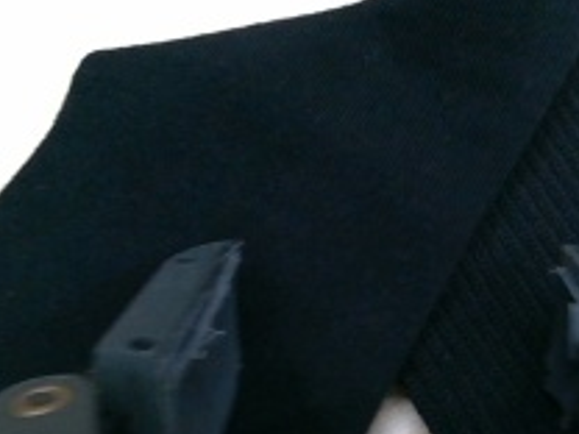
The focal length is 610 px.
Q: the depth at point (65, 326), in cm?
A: Looks like 9.5 cm.
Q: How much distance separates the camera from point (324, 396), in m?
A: Maybe 0.089 m.
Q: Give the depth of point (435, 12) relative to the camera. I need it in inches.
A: Somewhere near 4.2 in.
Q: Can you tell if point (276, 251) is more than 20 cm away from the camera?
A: No
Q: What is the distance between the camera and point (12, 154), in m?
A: 0.124 m.
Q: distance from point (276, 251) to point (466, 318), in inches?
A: 1.3 in
